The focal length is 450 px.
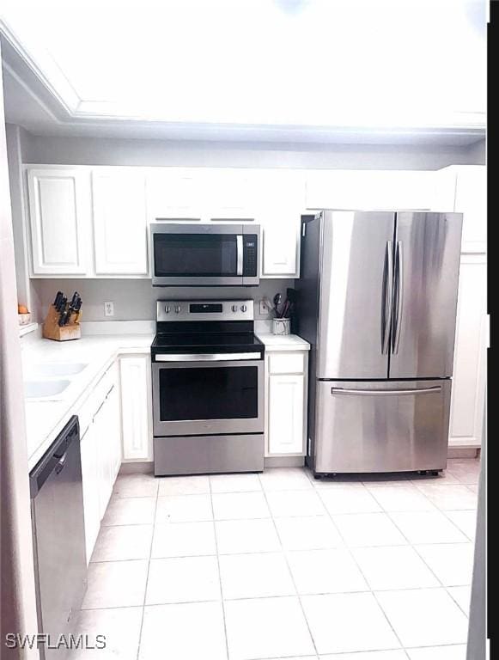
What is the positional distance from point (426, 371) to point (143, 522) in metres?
1.95

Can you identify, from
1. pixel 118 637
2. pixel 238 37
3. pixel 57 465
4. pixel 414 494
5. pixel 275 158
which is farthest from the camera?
pixel 275 158

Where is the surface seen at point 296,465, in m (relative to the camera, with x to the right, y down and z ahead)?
(0.34, 0.97, 3.22)

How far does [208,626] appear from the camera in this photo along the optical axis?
176 centimetres

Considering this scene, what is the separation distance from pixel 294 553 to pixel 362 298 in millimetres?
1497

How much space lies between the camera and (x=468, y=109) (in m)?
2.88

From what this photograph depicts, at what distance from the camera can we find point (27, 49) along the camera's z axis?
1933 millimetres

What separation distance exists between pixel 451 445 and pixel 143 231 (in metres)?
2.67

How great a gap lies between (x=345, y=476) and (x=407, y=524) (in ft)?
2.01

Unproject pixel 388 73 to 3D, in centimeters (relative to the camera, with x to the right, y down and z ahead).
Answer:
(77, -141, 247)

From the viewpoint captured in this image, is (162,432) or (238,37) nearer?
(238,37)

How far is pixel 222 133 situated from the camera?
312 cm

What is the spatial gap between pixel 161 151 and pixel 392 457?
2.70 meters

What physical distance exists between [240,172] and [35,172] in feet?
4.41

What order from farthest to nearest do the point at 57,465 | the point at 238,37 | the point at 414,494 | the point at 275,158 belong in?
the point at 275,158 → the point at 414,494 → the point at 238,37 → the point at 57,465

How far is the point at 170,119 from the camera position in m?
2.82

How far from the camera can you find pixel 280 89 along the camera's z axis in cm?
266

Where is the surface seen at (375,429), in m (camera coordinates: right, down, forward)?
(0.82, 0.65, 2.92)

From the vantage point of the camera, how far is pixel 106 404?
245cm

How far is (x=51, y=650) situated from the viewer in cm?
133

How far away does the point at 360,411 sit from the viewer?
2891 millimetres

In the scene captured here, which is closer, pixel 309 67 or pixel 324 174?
pixel 309 67

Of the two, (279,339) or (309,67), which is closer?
(309,67)
